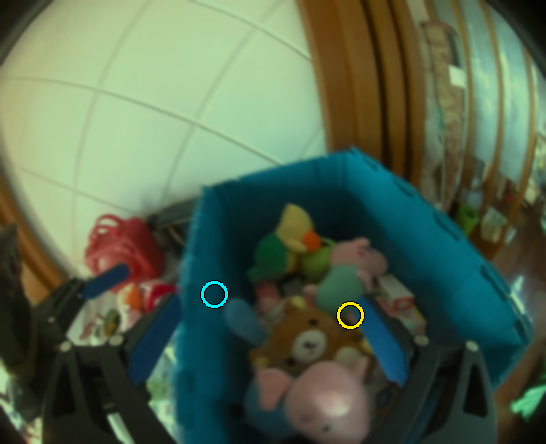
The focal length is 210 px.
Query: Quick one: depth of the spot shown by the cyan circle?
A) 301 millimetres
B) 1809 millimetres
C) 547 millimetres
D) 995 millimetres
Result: A) 301 millimetres
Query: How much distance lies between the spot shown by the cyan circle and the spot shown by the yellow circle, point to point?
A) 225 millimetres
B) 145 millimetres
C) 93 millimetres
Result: A) 225 millimetres
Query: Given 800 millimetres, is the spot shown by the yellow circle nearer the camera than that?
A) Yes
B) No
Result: A) Yes
